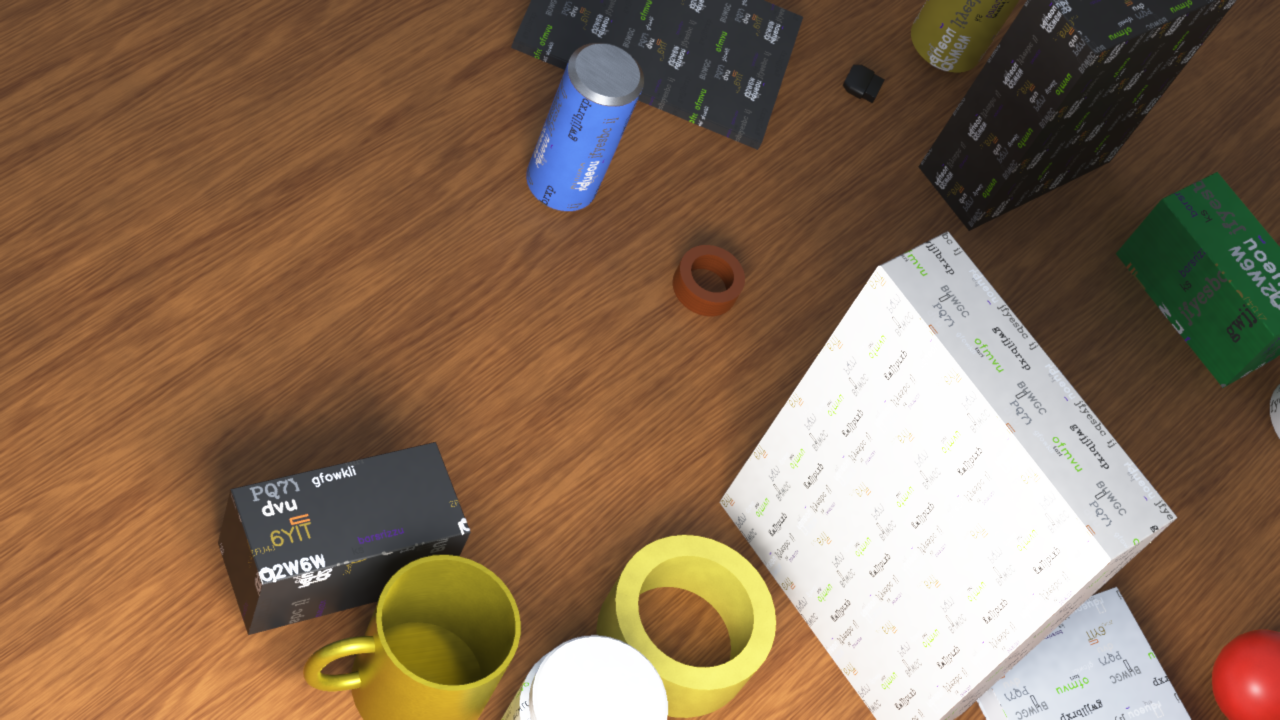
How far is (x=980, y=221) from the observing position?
1577 mm

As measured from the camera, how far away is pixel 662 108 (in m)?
1.558

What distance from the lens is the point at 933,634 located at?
1.255m

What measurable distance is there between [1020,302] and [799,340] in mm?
190

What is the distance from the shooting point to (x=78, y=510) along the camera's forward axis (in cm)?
127.2

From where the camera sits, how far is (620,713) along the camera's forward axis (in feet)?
3.846

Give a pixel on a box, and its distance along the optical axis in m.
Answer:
(938, 491), 1.193 m

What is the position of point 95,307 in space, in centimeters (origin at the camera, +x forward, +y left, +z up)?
(134.6, 35.4, 3.4)

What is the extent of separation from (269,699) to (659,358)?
0.372m

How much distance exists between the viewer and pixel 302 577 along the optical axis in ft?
3.976

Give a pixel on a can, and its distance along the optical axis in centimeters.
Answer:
(584,126), 140.0 centimeters

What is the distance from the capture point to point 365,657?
3.990 ft

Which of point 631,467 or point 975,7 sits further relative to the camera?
point 975,7

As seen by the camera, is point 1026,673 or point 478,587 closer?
point 478,587

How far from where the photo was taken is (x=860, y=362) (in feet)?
3.951

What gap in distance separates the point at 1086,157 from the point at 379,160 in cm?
54.8

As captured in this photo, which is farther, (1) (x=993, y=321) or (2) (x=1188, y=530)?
(2) (x=1188, y=530)

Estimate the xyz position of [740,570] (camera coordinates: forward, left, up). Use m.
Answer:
(1.321, -0.064, -0.134)

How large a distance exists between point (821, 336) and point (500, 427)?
0.844 feet
